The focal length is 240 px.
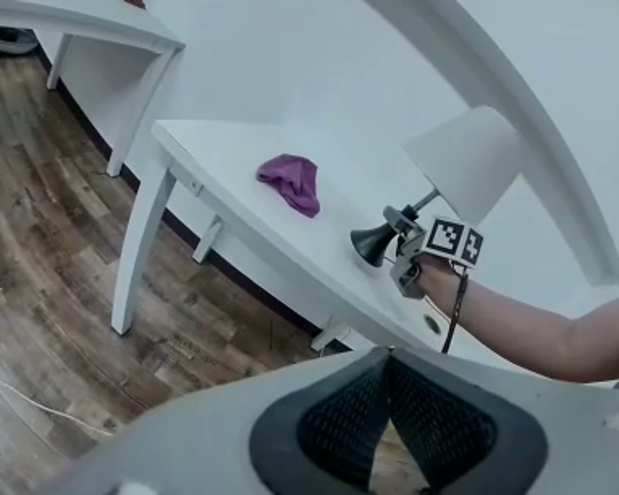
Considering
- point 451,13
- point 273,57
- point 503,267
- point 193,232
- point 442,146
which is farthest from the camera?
point 193,232

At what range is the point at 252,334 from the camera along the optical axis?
1121 mm

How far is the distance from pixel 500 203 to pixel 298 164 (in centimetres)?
84.1

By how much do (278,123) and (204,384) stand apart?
985 millimetres

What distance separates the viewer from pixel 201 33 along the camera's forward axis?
80.5cm

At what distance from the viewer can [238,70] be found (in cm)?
83.8

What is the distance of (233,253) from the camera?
1.195 metres

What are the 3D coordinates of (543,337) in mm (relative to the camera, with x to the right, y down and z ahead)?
(331, 145, 243)

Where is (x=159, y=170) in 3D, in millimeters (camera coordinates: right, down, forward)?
(-294, -138, 451)

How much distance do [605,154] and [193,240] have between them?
1.840 m

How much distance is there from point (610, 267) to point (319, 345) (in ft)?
5.456

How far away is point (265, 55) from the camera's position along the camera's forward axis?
0.790 metres

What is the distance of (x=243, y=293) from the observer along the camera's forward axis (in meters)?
1.247

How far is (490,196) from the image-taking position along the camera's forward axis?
1.048 ft

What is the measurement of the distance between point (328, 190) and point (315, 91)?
0.391 meters

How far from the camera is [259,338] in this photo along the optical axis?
44.14 inches

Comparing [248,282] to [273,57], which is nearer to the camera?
[273,57]

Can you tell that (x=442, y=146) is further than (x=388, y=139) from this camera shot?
No

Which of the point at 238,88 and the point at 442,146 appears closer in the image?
the point at 442,146

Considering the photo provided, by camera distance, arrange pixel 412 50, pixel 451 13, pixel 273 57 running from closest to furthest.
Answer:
1. pixel 451 13
2. pixel 412 50
3. pixel 273 57

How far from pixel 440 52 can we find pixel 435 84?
0.124 metres

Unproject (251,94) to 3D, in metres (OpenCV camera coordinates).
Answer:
(-0.250, -0.572, 0.867)

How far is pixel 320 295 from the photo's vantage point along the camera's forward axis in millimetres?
453
